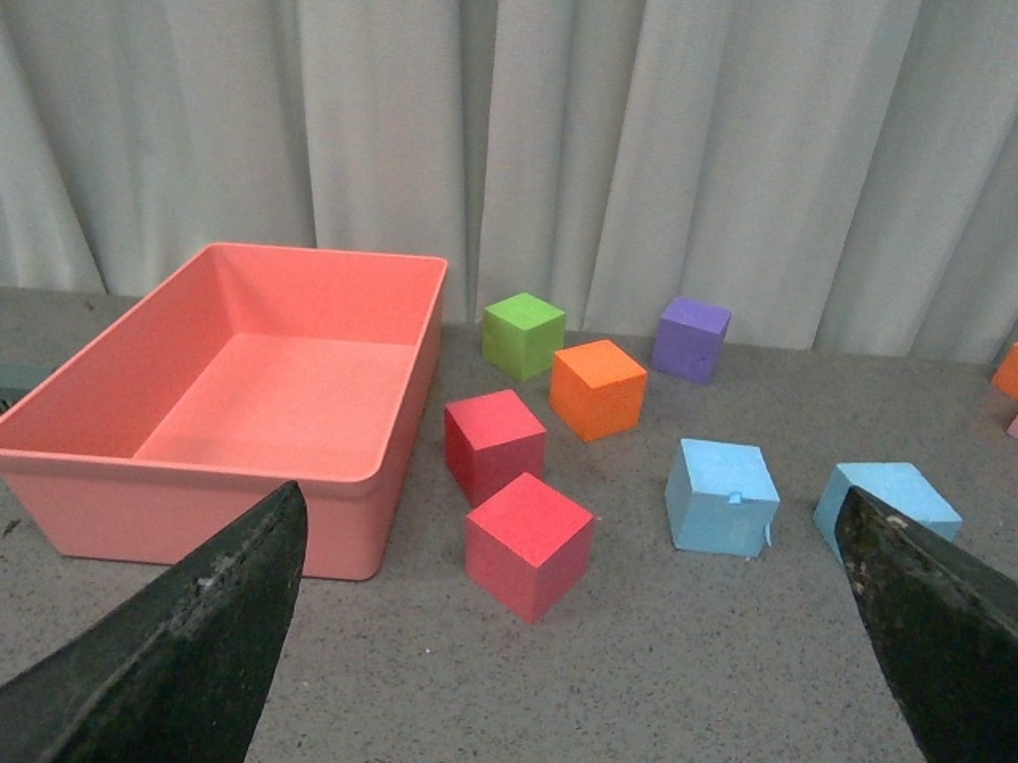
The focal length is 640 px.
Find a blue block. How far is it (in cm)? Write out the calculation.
Location: (722, 499)
Edge pixels: (716, 551), (728, 444)
Span in the image = sqrt((728 - 716)^2 + (551 - 444)^2) = 108 px
True span: about 7.9 cm
Distance = focal length * true span / span in the image = 640 * 7.9 / 108 = 46.8 cm
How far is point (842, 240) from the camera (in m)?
0.656
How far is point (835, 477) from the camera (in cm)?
46.9
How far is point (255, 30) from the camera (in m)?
0.592
